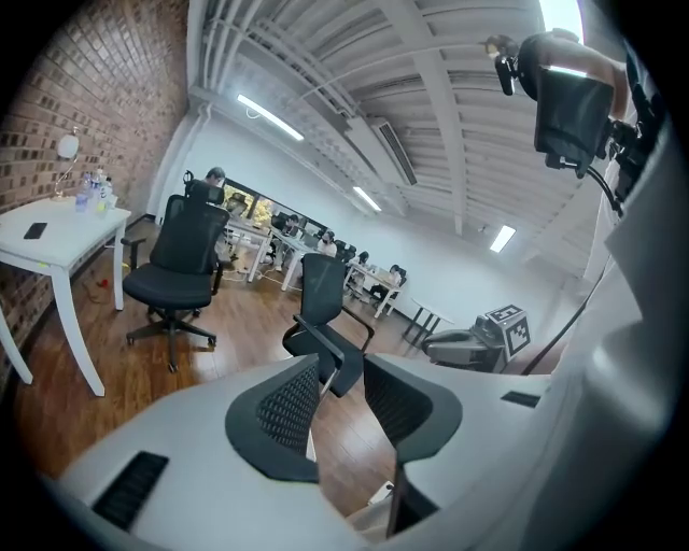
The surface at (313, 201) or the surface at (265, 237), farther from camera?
The surface at (313, 201).
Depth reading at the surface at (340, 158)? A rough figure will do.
About 3.6 m.
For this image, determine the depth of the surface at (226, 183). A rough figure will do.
The depth is 3.0 m.
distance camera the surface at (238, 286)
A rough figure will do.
About 2.0 m from the camera.
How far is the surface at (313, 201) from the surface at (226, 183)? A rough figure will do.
About 2.4 m apart.
